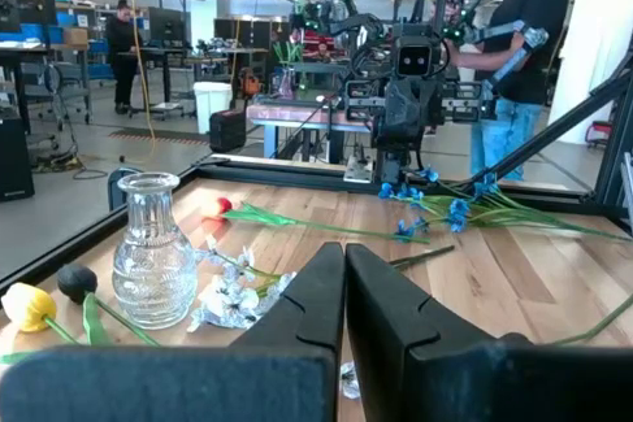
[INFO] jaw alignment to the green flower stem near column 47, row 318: left by 24.0 cm and down by 17.5 cm
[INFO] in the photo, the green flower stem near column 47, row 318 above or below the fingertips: below
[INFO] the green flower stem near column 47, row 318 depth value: 36.7 cm
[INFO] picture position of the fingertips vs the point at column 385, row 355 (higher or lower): higher
